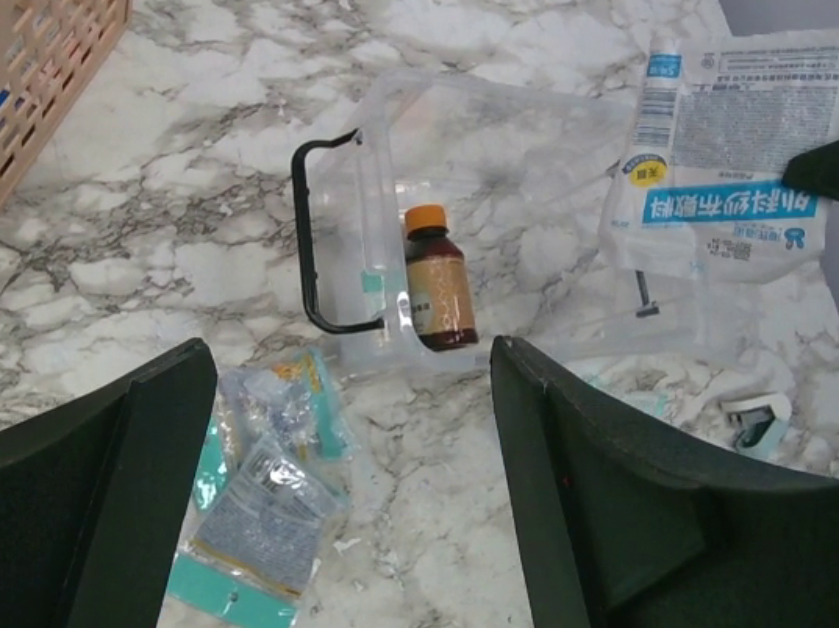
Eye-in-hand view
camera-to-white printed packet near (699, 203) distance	277 millimetres
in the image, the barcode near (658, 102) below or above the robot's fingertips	above
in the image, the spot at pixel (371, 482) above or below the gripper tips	below
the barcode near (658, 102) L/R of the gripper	right
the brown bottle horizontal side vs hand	right
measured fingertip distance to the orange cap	278 millimetres
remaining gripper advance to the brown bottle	181 millimetres
